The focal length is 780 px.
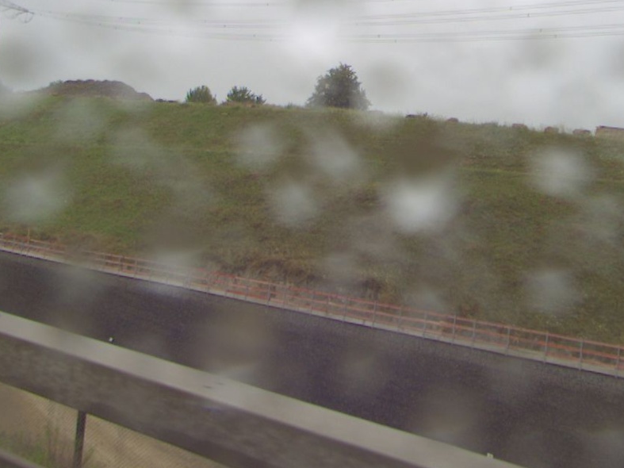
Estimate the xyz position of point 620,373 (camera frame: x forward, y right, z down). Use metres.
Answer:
(36.60, 14.53, 6.30)

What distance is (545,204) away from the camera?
52.4m

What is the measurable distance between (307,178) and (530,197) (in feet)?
64.9

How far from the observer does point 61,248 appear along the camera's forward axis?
226 feet

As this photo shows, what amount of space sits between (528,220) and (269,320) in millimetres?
18176

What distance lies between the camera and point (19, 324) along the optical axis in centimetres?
6567

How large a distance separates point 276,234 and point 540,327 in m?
23.1

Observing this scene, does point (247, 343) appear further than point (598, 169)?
No

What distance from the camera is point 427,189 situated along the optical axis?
58.4 m

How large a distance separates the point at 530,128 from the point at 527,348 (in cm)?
2887

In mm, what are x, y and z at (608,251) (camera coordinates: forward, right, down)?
(46377, 17797, 1010)

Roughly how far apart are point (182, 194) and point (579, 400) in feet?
140

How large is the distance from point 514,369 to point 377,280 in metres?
12.7

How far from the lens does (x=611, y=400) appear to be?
121 ft

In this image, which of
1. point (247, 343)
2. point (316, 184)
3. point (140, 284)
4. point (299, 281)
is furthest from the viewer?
point (316, 184)

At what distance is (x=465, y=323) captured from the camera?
4454cm

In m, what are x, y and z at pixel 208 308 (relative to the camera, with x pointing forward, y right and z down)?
(53.00, -6.94, 4.80)

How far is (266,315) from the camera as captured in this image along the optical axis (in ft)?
164

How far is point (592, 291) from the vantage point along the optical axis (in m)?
43.6

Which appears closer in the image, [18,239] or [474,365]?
[474,365]

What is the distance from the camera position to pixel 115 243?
214ft

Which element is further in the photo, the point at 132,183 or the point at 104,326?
the point at 132,183

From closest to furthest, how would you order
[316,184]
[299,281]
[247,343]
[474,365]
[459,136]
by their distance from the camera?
1. [474,365]
2. [247,343]
3. [299,281]
4. [316,184]
5. [459,136]
